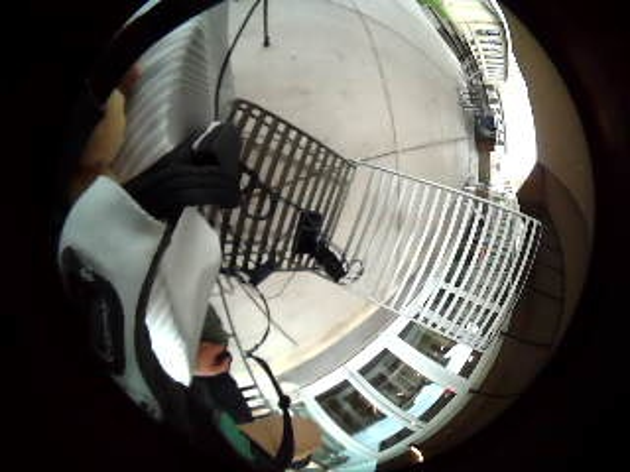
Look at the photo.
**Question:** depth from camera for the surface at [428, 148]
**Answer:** approximately 132.3 centimeters

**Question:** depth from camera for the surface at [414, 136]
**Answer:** approximately 117.1 centimeters

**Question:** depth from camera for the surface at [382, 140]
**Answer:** approximately 102.9 centimeters

